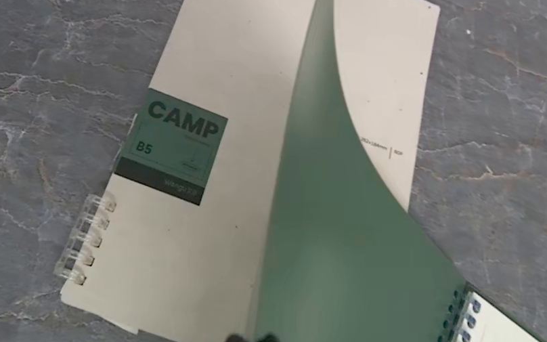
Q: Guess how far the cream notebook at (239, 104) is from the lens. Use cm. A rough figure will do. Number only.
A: 30
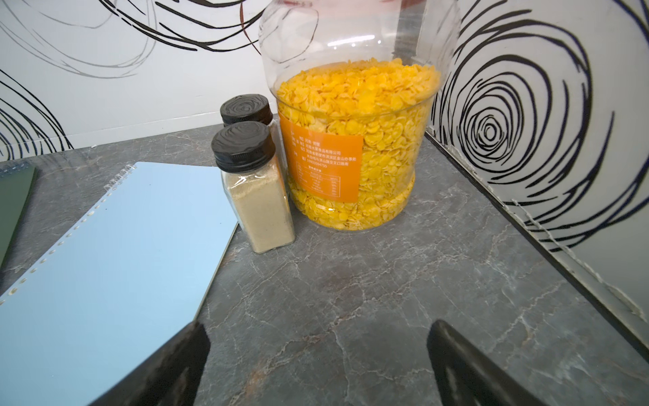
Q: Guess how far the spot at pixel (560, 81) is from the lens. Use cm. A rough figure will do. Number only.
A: 22
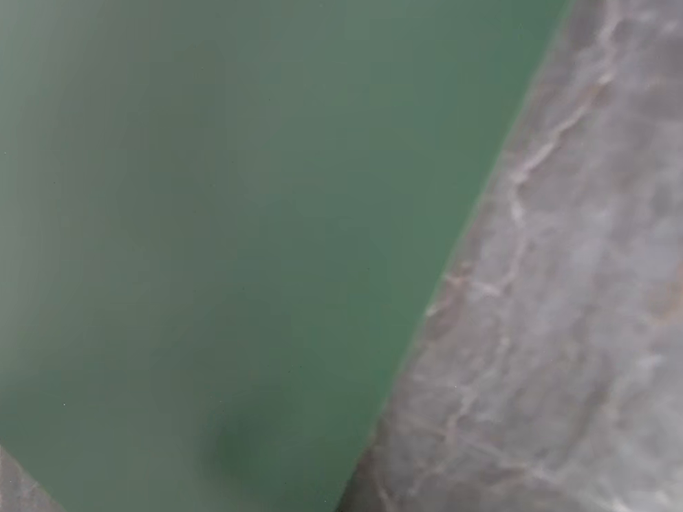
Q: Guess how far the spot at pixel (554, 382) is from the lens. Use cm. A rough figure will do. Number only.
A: 8
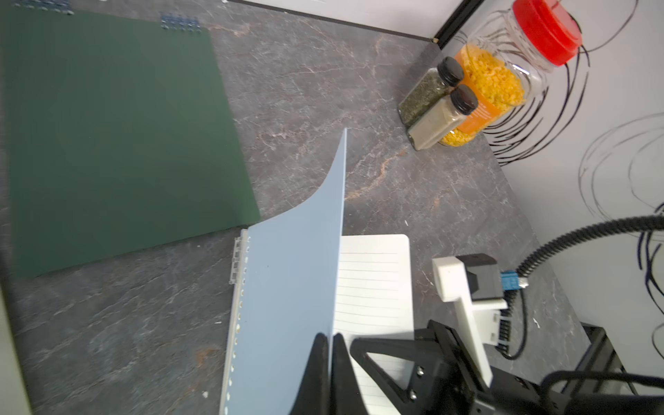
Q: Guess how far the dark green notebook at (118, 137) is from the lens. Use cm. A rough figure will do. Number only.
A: 23
